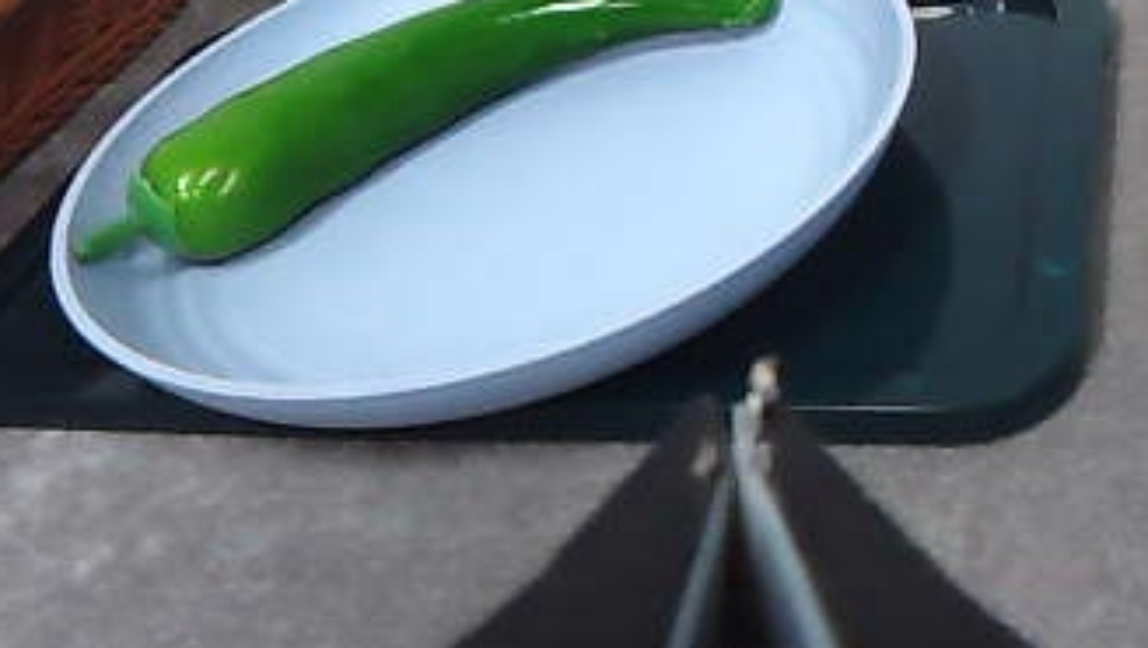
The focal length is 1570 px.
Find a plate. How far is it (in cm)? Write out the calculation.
Pixel: (593, 218)
Opposite edges: (68, 310), (912, 29)
Size in pixels = √((912 − 68)² + (310 − 29)²) = 890 px
Actual size ≈ 18.8 cm
Distance from the camera = focal length × actual size / size in pixels = 1570 × 18.8 / 890 = 33.2 cm
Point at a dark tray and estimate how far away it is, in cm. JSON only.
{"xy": [936, 324], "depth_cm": 30.9}
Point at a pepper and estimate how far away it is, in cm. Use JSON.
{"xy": [299, 138], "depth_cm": 36.8}
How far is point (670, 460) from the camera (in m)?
0.115
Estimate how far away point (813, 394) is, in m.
0.300
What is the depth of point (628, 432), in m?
0.305
